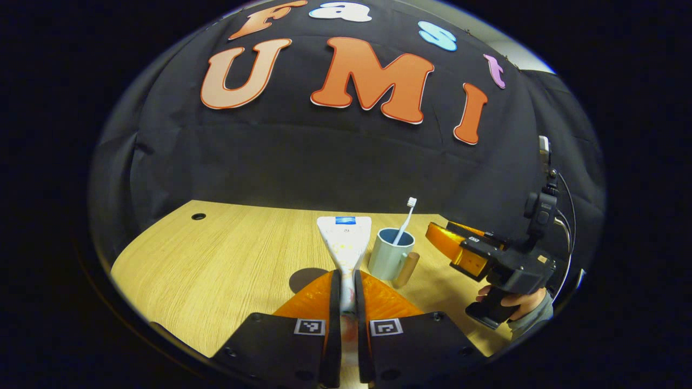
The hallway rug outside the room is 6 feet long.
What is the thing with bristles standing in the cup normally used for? It is normally used for brushing teeth.
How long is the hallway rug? The hallway rug is 6 feet long.
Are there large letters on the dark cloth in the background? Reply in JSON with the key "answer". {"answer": "yes"}
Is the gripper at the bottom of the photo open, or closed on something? It is closed on a white object.
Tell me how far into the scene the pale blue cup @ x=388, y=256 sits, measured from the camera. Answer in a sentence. It's 31.7 cm away.
